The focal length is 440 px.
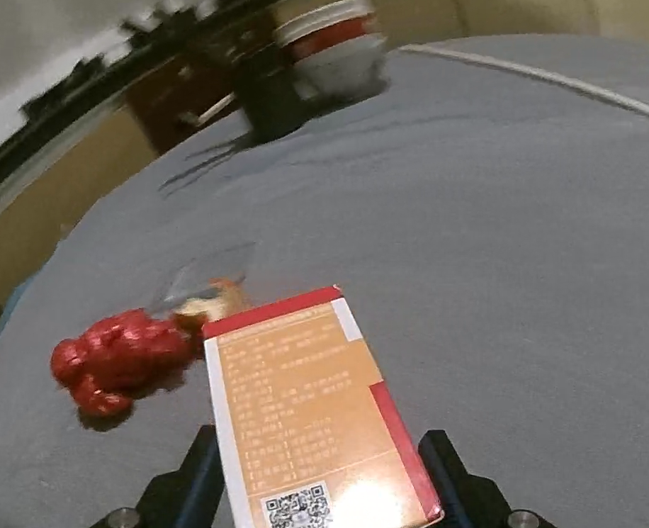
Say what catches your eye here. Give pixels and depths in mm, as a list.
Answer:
- orange carton (317,430): 100 mm

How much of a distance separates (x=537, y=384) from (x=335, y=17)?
0.423m

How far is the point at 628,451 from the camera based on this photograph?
11.0 cm

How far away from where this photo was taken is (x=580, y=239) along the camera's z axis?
7.58 inches

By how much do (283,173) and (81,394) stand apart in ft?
0.813

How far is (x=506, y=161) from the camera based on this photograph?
268mm

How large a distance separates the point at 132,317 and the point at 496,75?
1.329 feet

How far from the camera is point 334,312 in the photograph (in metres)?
0.130

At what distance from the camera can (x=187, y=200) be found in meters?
0.429

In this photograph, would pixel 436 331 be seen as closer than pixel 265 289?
Yes

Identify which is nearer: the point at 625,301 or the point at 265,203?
the point at 625,301

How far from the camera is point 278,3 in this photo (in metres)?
1.140

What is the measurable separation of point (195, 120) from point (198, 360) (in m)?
0.751

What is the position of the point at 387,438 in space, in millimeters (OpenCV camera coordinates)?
(15, 41, 96)

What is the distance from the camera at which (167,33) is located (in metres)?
0.432

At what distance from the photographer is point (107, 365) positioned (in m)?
0.216

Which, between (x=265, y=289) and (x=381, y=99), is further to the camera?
(x=381, y=99)

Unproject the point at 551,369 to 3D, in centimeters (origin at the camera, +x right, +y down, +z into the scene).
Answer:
(8.8, 3.8, 14.8)
